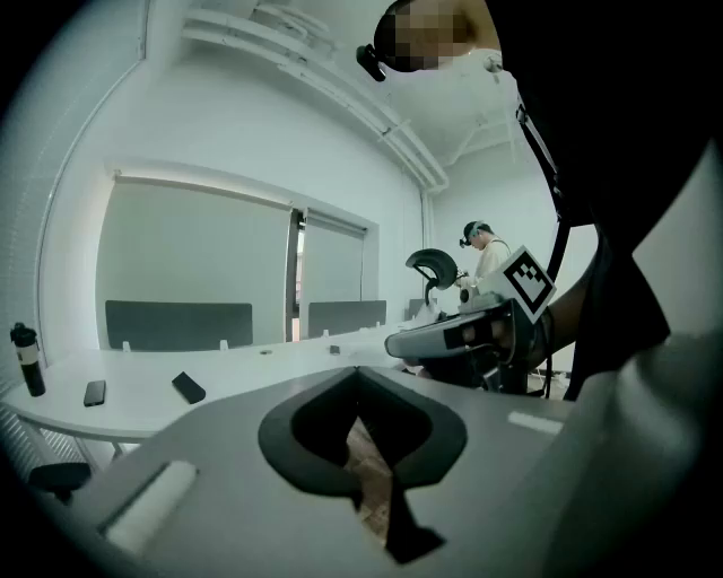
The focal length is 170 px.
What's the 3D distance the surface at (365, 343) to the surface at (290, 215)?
103.0 centimetres
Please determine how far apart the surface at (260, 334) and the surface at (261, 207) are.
84.0 centimetres
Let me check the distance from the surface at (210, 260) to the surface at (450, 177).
289.8 centimetres
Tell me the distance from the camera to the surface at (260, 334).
100.5 centimetres
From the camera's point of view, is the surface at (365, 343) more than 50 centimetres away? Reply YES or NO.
YES
